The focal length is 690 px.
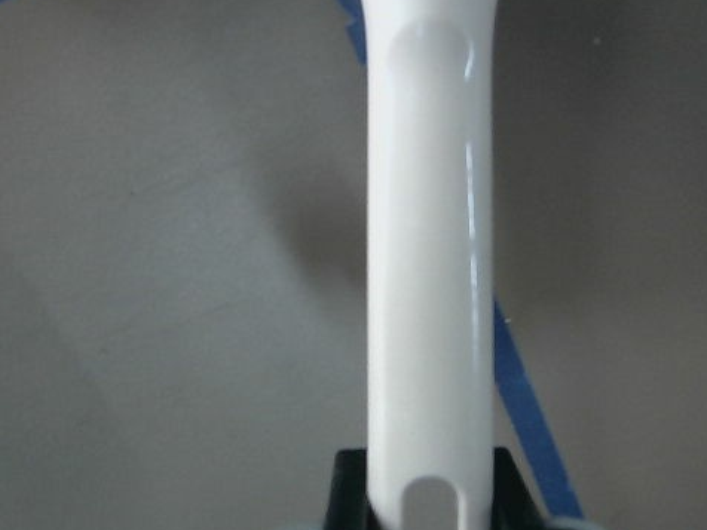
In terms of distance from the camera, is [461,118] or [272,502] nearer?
[461,118]

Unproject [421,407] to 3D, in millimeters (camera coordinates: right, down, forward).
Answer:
(12, 26, 127)

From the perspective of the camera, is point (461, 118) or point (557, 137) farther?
point (557, 137)

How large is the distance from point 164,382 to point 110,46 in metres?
0.099

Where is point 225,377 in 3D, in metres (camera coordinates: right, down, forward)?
(-0.039, 0.034, 0.211)

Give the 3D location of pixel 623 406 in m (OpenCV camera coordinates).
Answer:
(0.082, 0.043, 0.209)

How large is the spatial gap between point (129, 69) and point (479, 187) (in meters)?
0.109

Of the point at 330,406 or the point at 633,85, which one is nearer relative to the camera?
the point at 633,85

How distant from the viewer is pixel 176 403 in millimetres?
215

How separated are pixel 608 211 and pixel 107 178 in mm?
141

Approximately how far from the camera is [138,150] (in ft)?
0.628

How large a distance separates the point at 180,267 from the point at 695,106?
0.151 metres

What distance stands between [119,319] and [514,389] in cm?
12.0

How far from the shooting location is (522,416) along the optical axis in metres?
0.212

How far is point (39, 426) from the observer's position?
0.219 m

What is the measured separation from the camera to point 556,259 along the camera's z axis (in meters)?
0.196

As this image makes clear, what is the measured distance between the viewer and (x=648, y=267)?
0.196 m

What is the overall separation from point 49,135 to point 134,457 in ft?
0.334

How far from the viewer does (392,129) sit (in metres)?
0.126

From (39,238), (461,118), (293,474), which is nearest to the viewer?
(461,118)

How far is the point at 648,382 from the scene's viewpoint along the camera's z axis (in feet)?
0.677

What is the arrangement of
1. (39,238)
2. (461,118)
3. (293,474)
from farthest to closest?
(293,474), (39,238), (461,118)

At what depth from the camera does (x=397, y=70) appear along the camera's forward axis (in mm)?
125
